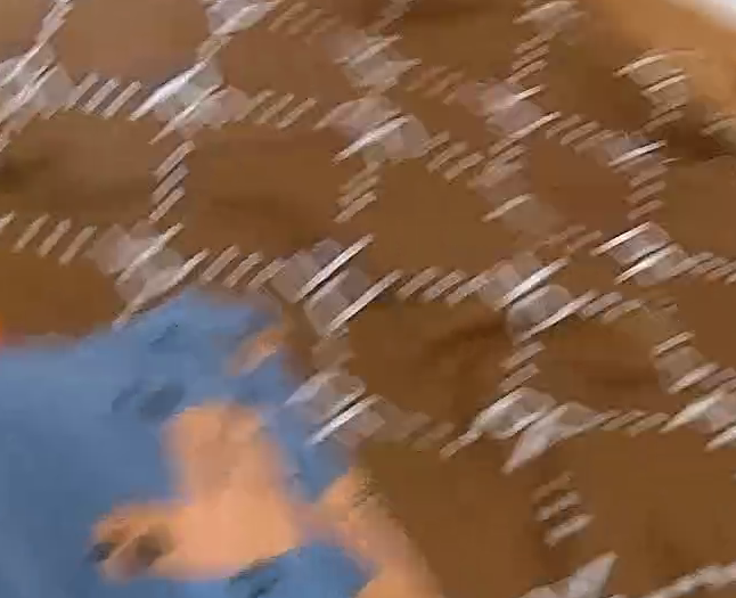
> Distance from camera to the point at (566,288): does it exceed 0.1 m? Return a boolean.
true
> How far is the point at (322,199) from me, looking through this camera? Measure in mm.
321 mm
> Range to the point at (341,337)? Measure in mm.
295 mm
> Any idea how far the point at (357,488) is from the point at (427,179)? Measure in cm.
15.6 cm
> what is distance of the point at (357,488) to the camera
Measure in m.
0.220 m
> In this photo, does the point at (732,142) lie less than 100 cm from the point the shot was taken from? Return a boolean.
true
